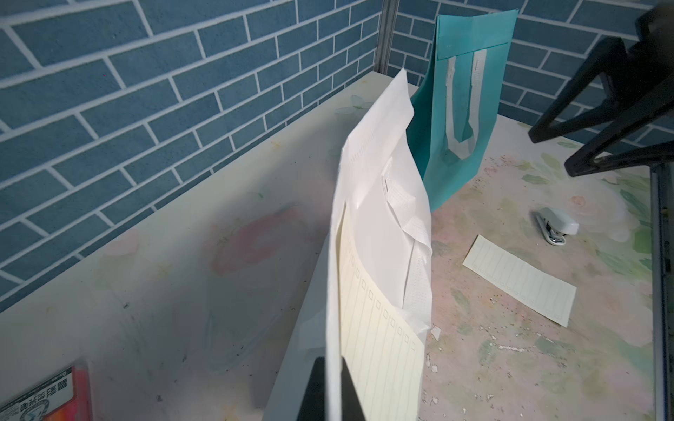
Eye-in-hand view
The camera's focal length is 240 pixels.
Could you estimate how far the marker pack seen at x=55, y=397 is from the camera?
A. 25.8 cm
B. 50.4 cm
A. 25.8 cm
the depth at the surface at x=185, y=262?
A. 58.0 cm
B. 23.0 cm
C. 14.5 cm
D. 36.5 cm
D. 36.5 cm
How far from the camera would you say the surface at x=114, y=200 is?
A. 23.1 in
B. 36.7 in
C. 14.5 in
C. 14.5 in
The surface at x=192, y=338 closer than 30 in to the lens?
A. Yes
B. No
A. Yes
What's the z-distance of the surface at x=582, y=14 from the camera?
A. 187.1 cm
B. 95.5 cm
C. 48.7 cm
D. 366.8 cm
C. 48.7 cm
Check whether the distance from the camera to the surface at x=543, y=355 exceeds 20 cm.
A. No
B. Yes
B. Yes
